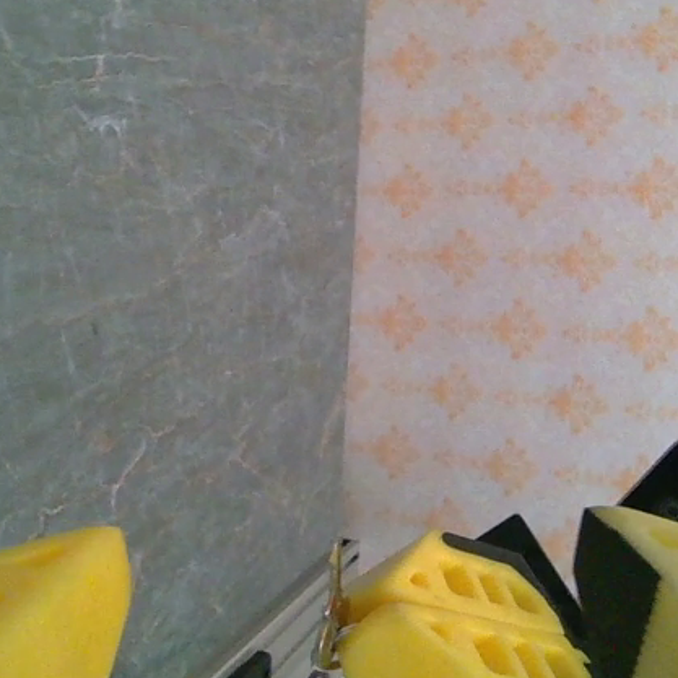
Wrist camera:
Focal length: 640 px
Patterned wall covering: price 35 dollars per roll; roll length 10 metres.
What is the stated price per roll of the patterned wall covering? The stated price is 35 dollars per roll.
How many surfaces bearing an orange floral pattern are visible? One surface.
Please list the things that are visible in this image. The image shows a grey-green marbled surface, a pale surface with an orange floral pattern, yellow and black gripper parts, a small brass-coloured metal object and a pale ridged strip.
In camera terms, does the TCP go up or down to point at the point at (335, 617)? Down
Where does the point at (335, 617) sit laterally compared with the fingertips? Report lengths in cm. Left: 0.3 cm
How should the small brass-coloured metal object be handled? It should be grasped gently but securely, so that it does not slip from the grip.
